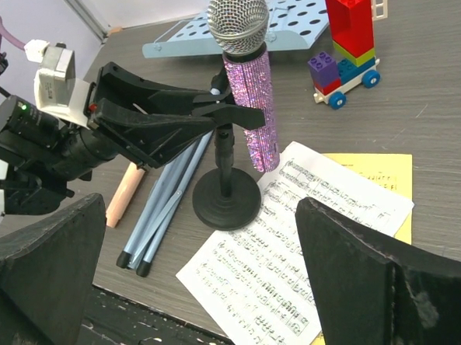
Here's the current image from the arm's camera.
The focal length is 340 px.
(1) lateral offset of the microphone from the gripper fingers?
Solution: 1.1 inches right
(2) How far are the tips of the gripper jaws from the white printed score sheet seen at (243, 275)?
Solution: 14.9 inches
